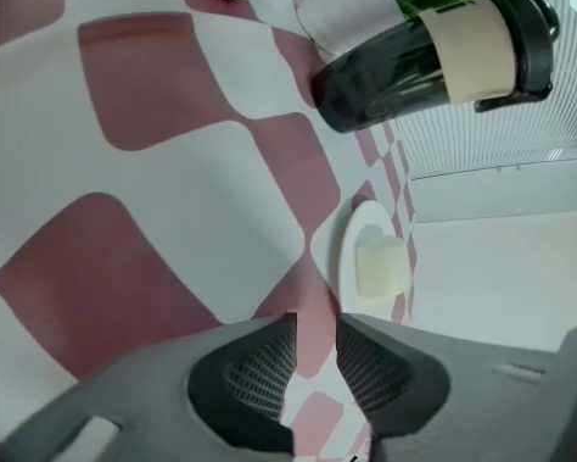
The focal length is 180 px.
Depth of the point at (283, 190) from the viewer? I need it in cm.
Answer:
12.1 cm
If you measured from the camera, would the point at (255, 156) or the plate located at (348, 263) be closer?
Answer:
the point at (255, 156)
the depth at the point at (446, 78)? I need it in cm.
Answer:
7.0 cm
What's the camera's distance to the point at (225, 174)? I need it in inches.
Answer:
3.8 in
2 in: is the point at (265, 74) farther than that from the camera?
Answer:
yes
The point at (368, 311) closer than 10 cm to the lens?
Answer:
no
